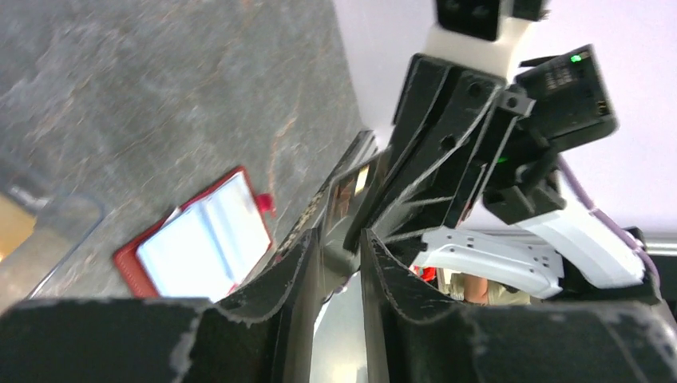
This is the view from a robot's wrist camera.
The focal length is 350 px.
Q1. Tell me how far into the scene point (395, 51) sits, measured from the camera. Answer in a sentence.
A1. It's roughly 64.1 cm from the lens.

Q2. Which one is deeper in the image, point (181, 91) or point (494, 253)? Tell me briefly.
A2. Point (494, 253), by depth.

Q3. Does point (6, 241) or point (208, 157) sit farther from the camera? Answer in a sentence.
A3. The farther one is point (208, 157).

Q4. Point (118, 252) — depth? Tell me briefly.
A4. 24.8 cm, roughly.

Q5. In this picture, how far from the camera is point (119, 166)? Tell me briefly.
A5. 25.1 cm, roughly.

